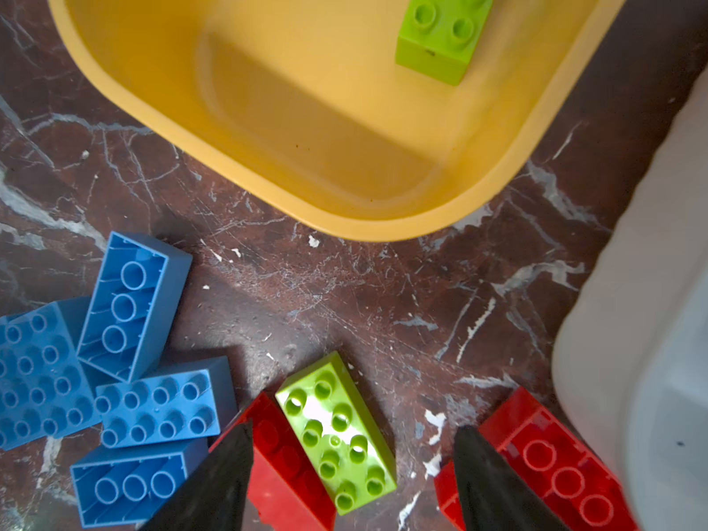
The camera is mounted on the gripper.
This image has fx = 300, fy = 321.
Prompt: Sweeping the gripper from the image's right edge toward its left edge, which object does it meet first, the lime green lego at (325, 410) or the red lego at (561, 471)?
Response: The red lego

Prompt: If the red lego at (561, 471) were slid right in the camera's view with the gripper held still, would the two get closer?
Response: No

